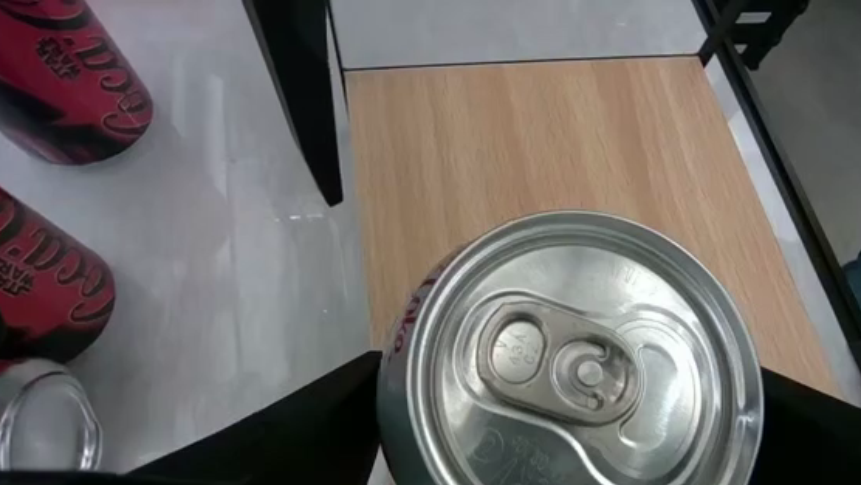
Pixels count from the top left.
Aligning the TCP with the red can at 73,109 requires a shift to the left.
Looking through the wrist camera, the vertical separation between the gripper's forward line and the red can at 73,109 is 0.05 meters up.
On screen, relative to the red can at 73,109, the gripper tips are lower.
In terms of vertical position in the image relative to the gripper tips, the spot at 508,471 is further down.
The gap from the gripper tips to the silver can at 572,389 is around 0.03 meters.
